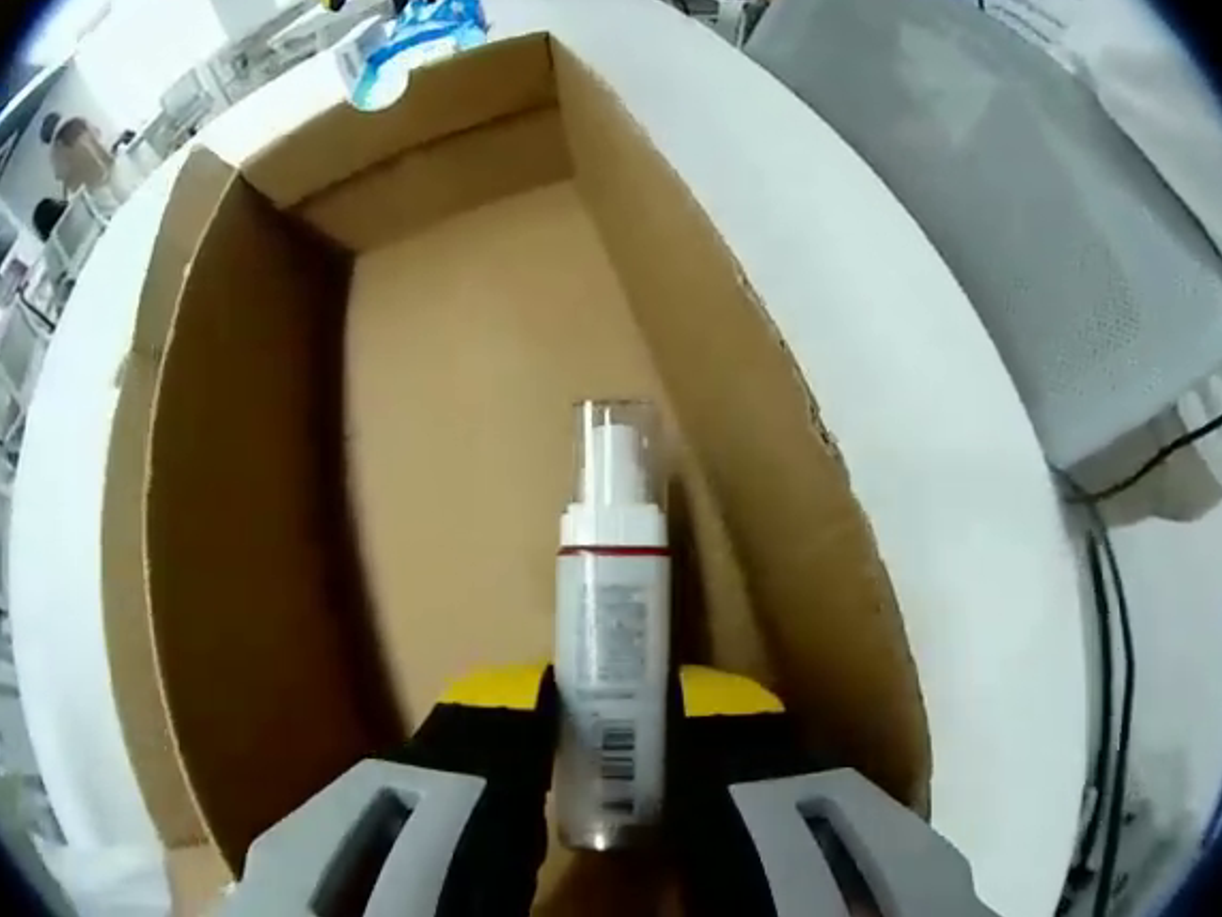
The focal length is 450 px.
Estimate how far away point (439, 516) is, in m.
0.16
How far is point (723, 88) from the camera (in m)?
0.25
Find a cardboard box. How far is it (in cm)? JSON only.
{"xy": [383, 311], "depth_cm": 18.8}
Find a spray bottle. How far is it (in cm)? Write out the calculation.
Position in the image: (616, 558)
Edge pixels: (558, 625), (667, 626)
Size in the image = √((667 − 558)² + (626 − 625)²) = 109 px
Physical size ≈ 2.6 cm
Depth = focal length × physical size / size in the image = 450 × 2.6 / 109 = 10.7 cm
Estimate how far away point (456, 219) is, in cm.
20.4
